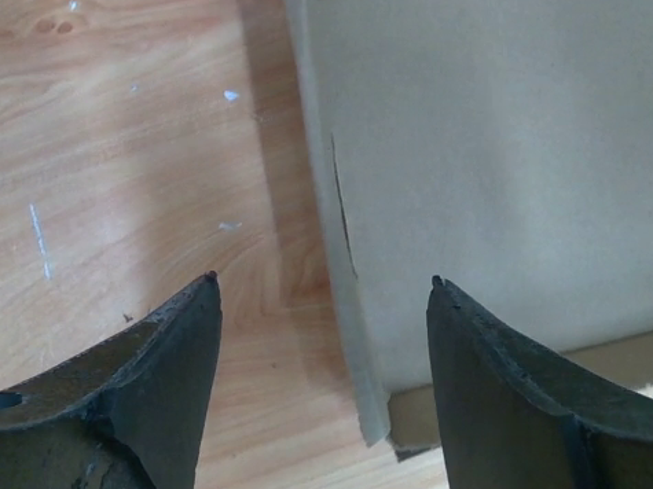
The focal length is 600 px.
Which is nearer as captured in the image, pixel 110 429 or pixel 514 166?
pixel 110 429

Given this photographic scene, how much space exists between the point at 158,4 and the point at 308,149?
0.06 m

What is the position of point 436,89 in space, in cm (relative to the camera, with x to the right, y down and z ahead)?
(3.6, -5.0, 19.1)

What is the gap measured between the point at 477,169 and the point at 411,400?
0.08 m

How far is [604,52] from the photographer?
0.659ft

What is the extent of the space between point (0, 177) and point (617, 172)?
7.88 inches

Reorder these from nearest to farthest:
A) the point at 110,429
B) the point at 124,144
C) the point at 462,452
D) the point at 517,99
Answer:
the point at 110,429 → the point at 462,452 → the point at 124,144 → the point at 517,99

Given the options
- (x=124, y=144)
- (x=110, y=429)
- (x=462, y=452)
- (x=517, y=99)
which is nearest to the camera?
(x=110, y=429)

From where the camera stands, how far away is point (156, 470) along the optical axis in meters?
0.09

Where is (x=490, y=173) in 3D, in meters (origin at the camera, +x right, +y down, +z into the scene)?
(0.055, -0.024, 0.198)

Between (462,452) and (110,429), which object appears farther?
(462,452)

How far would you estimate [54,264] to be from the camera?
0.18m

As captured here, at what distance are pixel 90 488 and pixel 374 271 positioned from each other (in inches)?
5.32

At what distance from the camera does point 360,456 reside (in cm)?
20.1

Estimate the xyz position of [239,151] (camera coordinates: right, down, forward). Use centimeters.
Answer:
(-2.7, -2.9, 18.2)

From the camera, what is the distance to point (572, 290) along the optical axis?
0.21 meters

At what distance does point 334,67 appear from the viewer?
0.18 meters

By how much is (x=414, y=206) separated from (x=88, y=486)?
5.71 inches

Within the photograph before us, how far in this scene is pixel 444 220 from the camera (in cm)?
19.7

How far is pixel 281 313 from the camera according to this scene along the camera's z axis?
19.0 centimetres

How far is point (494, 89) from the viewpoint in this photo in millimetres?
195

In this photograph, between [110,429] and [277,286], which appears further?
[277,286]

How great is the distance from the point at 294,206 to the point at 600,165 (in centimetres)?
10.8
